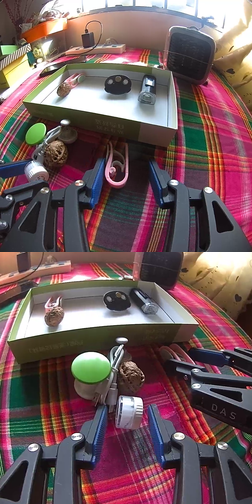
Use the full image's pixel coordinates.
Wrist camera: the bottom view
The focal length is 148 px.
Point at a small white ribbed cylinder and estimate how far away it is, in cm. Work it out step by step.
Location: (128, 411)
Edge pixels: (116, 411), (142, 414)
Size in pixels = √((142 - 116)² + (414 - 411)²) = 26 px
Actual size ≈ 2.0 cm
Distance = focal length × actual size / size in pixels = 148 × 2.0 / 26 = 11.4 cm
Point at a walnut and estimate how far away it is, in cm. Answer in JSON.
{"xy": [130, 378], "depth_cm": 12.5}
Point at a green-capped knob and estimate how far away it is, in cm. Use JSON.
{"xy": [91, 367], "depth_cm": 11.9}
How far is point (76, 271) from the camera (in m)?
0.349
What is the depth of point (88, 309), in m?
0.218
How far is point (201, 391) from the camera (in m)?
0.091
